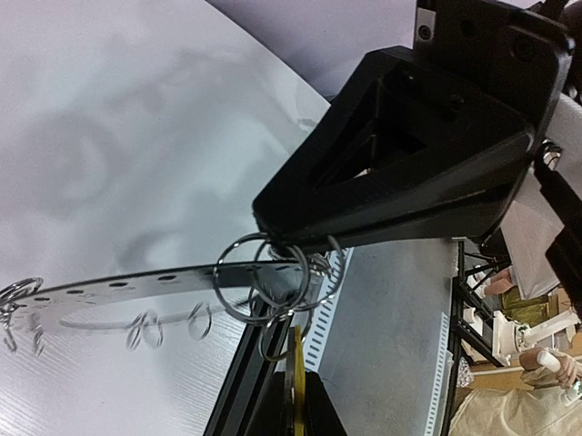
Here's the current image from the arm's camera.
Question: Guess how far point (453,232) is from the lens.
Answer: 9.2 centimeters

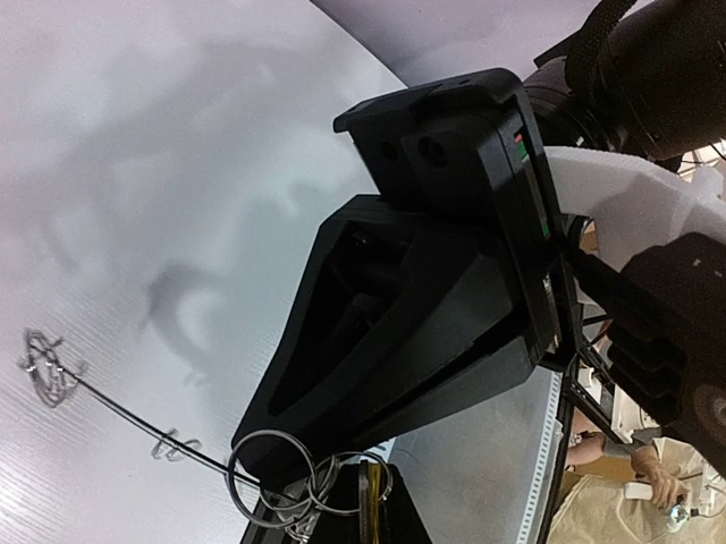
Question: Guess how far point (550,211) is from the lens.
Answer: 9.3 centimeters

